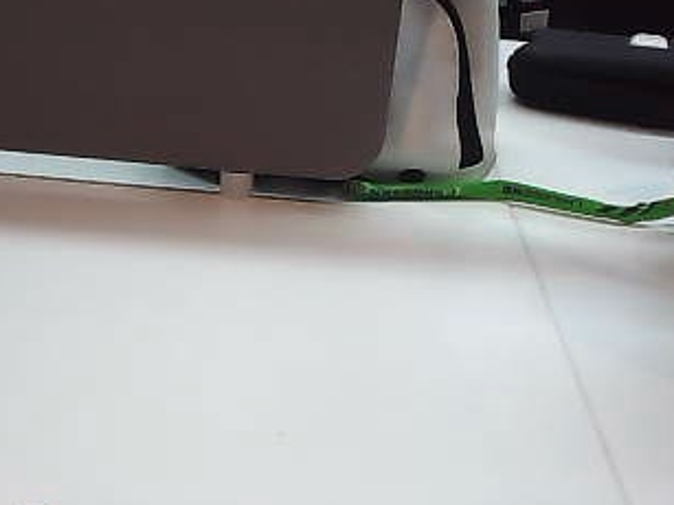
Operator: please estimate depth for the point at (196, 326)
1) 52.1 centimetres
2) 112.5 centimetres
3) 76.6 centimetres
4) 35.5 centimetres
Robot: 1)
Operator: please estimate depth for the point at (192, 93)
1) 17.0 centimetres
2) 33.9 centimetres
3) 67.5 centimetres
4) 134.7 centimetres
Robot: 3)
Operator: please estimate depth for the point at (383, 407)
1) 22.5 centimetres
2) 46.3 centimetres
Robot: 2)
Operator: please estimate depth for the point at (66, 383)
1) 20.8 centimetres
2) 45.3 centimetres
3) 9.5 centimetres
4) 4.4 centimetres
Robot: 2)
Operator: please estimate depth for the point at (211, 227)
1) 37.8 centimetres
2) 21.7 centimetres
3) 65.7 centimetres
4) 12.5 centimetres
Robot: 3)
